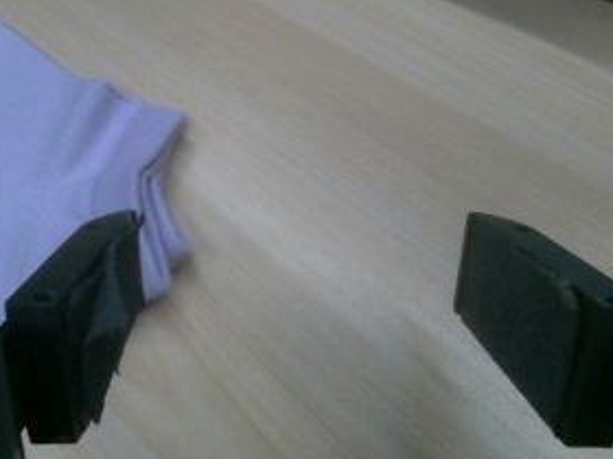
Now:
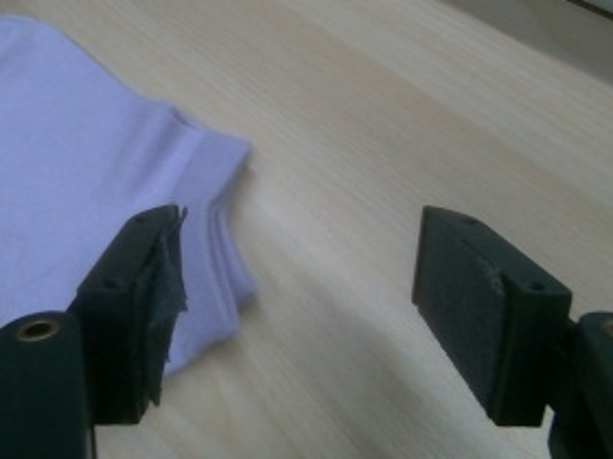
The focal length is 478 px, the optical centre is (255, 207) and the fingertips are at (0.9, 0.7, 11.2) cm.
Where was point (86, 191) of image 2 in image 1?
[24, 169]
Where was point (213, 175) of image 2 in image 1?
[146, 143]
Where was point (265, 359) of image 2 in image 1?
[203, 316]
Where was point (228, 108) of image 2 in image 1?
[164, 81]
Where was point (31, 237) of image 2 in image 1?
out of view
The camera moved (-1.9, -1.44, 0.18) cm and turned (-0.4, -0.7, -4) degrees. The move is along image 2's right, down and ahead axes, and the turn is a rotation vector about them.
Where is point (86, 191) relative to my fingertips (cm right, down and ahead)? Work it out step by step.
Match in image 1: (24, 169)
Lens distortion: small
Corrected for the turn = (24, 169) rotated by (0.4, 0.7, 4) degrees = (34, 150)
Disparity in x = 34 - 86 = -52 px
Pixels from centre = 34 - 255 = -221 px
Depth = (focal length * move right - pixels from centre * move ahead) / disparity = (478 * (-1.9) - (-221) * 0.18) / (-52) = (-908.2 - (-39.78)) / (-52) = -868.42 / (-52) = 16.7 cm
Right of the camera = (x - centre x) * depth / focal length = (86 - 255) * 16.7 / 478 = -5.9 cm
Down from the camera = (y - centre y) * depth / focal length = (191 - 207) * 16.7 / 478 = -0.6 cm
Offset = (right, down, depth) - fingertips = (-5.9, -0.6, 16.7) - (0.9, 0.7, 11.2) = (-6.8, -1.3, 5.5) cm
Between the fingers? no
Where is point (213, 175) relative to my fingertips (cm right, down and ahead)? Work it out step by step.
Match in image 1: (146, 143)
Lens distortion: small
Corrected for the turn = (146, 143) rotated by (0.4, 0.7, 4) degrees = (157, 133)
Disparity in x = 157 - 213 = -56 px
Pixels from centre = 157 - 255 = -98 px
Depth = (focal length * move right - pixels from centre * move ahead) / disparity = (478 * (-1.9) - (-98) * 0.18) / (-56) = (-908.2 - (-17.64)) / (-56) = -890.56 / (-56) = 15.9 cm
Right of the camera = (x - centre x) * depth / focal length = (213 - 255) * 15.9 / 478 = -1.4 cm
Down from the camera = (y - centre y) * depth / focal length = (175 - 207) * 15.9 / 478 = -1.1 cm
Offset = (right, down, depth) - fingertips = (-1.4, -1.1, 15.9) - (0.9, 0.7, 11.2) = (-2.3, -1.8, 4.7) cm
Between the fingers? no
